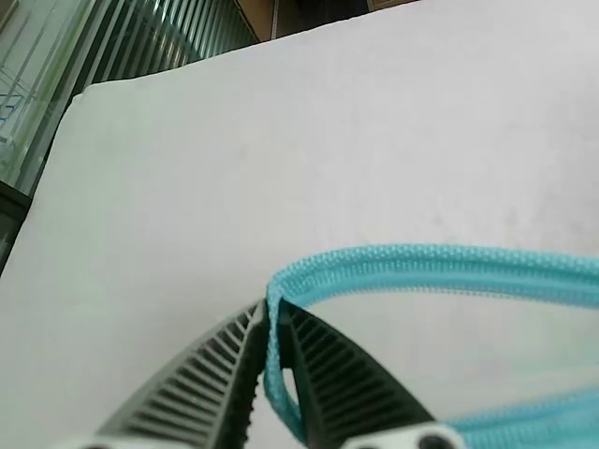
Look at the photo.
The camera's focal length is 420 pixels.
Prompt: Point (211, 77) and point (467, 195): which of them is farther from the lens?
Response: point (211, 77)

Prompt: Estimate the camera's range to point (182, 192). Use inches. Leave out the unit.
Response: 15.0

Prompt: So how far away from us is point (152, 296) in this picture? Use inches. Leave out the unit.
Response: 14.0

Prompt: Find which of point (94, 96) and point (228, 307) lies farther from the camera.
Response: point (94, 96)

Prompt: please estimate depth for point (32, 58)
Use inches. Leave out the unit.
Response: 22.0

